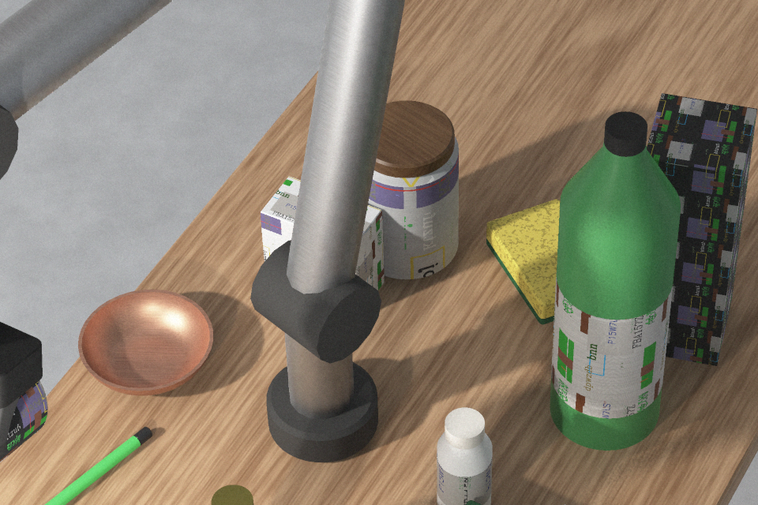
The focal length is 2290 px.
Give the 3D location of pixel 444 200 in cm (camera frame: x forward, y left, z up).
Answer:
(188.2, -5.4, 4.3)

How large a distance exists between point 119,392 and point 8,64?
54.0 centimetres

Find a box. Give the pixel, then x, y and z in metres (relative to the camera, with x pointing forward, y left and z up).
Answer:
[709,215], at (1.746, -0.252, 0.028)

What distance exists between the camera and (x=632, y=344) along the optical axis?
5.641ft

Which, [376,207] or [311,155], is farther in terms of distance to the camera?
[376,207]

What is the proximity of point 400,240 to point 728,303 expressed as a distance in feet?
0.899

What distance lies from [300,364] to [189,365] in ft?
0.498

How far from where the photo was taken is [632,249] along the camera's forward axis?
5.389ft

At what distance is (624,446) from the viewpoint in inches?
71.18

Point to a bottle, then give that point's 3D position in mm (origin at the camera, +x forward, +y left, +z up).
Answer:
(464, 460), at (1713, -64, -156)

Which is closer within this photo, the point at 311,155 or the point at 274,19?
the point at 311,155

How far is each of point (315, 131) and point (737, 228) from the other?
1.228 feet

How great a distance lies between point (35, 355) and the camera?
4.677ft

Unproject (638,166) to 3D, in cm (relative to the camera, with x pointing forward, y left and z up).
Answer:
(162.4, -18.4, 6.1)

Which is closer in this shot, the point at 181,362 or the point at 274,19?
the point at 181,362

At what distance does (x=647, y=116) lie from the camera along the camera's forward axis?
2074 millimetres

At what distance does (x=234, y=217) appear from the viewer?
1.997 m

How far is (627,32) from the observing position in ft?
7.065

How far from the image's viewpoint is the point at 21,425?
4.908 feet
